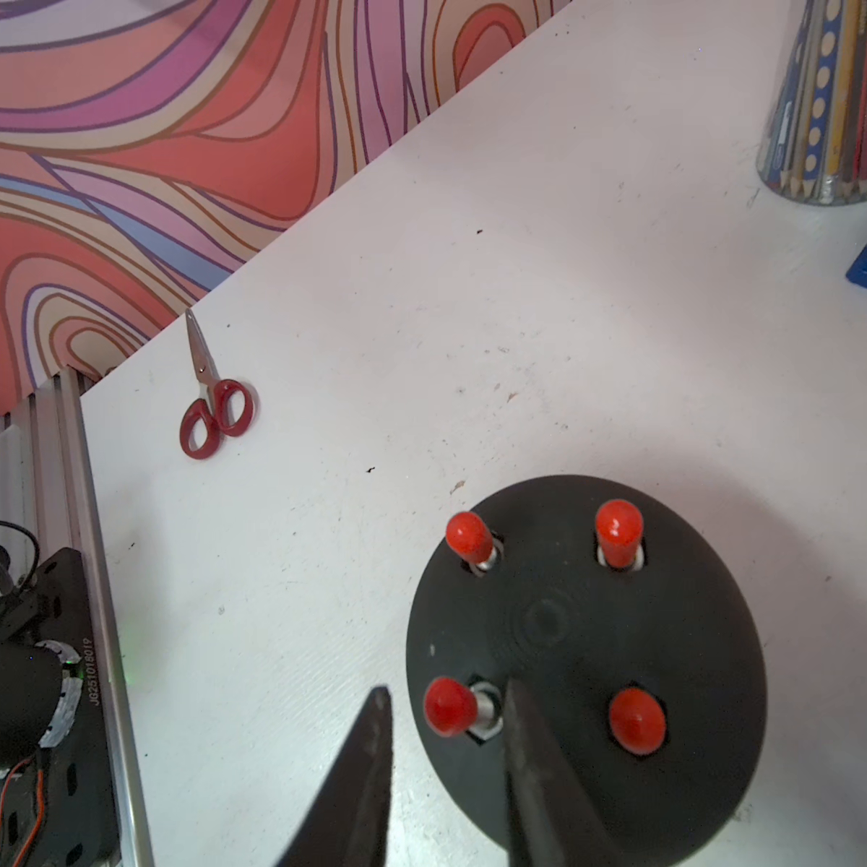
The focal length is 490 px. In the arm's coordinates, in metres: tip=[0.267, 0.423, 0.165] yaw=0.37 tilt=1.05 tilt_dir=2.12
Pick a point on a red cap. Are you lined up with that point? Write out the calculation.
Red cap: at (636, 712)
Spot straight below the gripper: (477, 716)
Offset right in the image ≈ 0.035 m
Offset up in the image ≈ 0.001 m
Image right, in the arm's axes = (cos(yaw), sin(yaw)) = (cos(0.37), sin(0.37)) = (0.932, 0.362)
Image up, in the arm's axes = (-sin(yaw), cos(yaw)) = (-0.362, 0.932)
Move = offset right * image right + offset up * image up = 0.035 * (0.932, 0.362) + 0.001 * (-0.362, 0.932) = (0.032, 0.014) m
Target = tip + move = (0.267, 0.423) + (0.032, 0.014) = (0.299, 0.437) m
Length of the move = sqrt(0.032^2 + 0.014^2) = 0.035 m
Lined up (within 0.02 m)? 0.035 >= 0.02, so no
